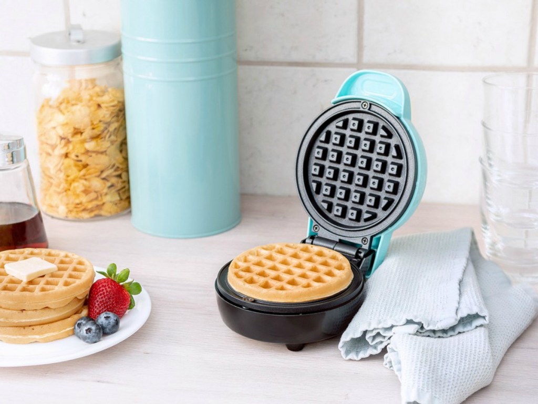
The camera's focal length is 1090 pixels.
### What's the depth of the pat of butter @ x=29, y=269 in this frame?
I'd estimate 84.9 cm.

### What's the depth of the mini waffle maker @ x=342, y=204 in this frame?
I'd estimate 92.6 cm.

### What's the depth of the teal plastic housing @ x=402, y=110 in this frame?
I'd estimate 89.1 cm.

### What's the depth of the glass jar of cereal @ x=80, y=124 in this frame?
I'd estimate 103.5 cm.

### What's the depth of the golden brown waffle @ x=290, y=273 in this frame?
I'd estimate 85.9 cm.

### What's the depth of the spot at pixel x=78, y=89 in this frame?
I'd estimate 104.6 cm.

